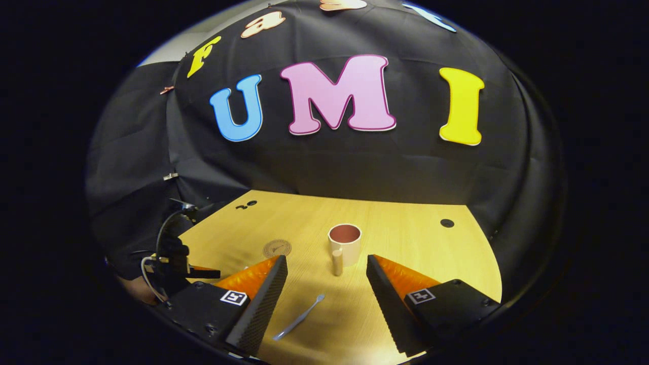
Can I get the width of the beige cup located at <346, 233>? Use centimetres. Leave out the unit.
6.4
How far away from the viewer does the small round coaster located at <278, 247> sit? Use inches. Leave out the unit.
17.6
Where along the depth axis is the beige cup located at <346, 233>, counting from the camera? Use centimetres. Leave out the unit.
39.1
